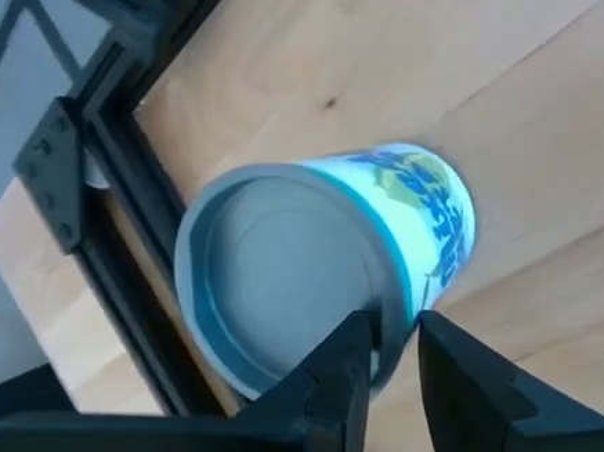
How far away along the pointing direction is the can @ column 324, row 237 from the gripper fingertips? Roughly is fine. Use a full sentence.
The remaining forward travel before the fingers are even with the can @ column 324, row 237 is 1cm.

Using the camera on the wrist, should the hand be nudged up or down to point right at the can @ column 324, row 237? Use a full sentence.
Seen from the hand camera, aiming at the can @ column 324, row 237 calls for a shift up.

Which direction, left or right, aligns the end effector with the can @ column 324, row 237? Use a full sentence.
Relative to the end effector, the can @ column 324, row 237 falls on the left.

